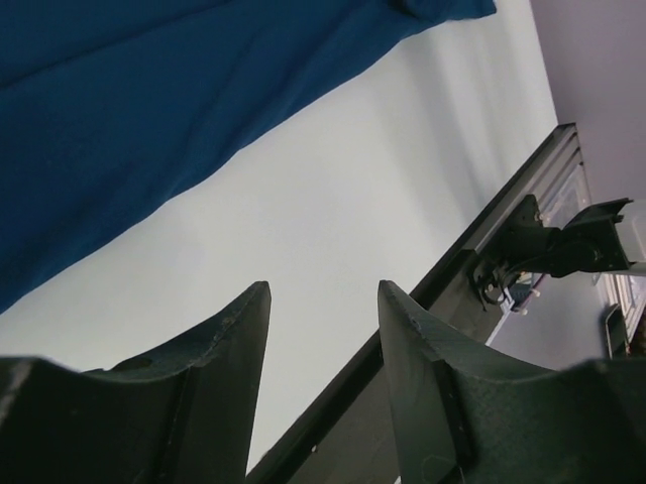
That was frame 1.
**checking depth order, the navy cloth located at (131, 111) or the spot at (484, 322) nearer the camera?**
The navy cloth located at (131, 111)

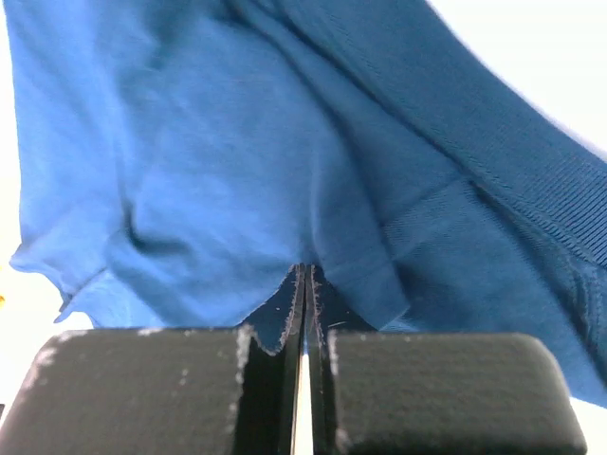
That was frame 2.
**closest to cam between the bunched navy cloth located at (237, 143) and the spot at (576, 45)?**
The spot at (576, 45)

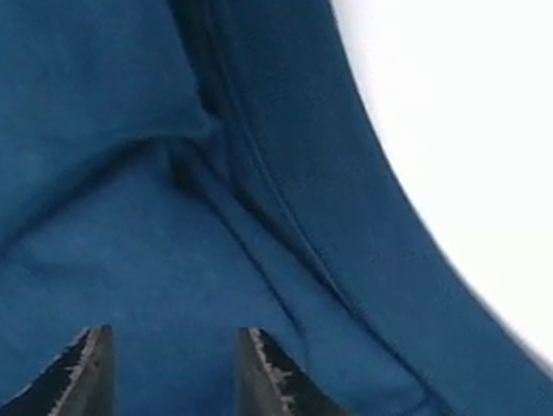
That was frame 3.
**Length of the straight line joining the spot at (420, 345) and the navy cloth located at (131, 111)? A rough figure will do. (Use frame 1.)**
Roughly 25 centimeters

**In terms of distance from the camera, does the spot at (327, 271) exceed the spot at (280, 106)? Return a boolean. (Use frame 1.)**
True

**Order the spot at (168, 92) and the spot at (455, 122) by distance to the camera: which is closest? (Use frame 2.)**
The spot at (455, 122)

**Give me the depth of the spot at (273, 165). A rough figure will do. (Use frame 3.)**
Roughly 18 centimeters

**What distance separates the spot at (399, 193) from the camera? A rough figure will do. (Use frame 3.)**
Roughly 18 centimeters

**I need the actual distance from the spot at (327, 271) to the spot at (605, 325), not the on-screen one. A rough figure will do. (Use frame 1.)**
Roughly 75 centimeters

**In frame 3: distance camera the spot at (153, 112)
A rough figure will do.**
Roughly 17 centimeters

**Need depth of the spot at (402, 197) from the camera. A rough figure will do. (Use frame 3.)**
Roughly 18 centimeters

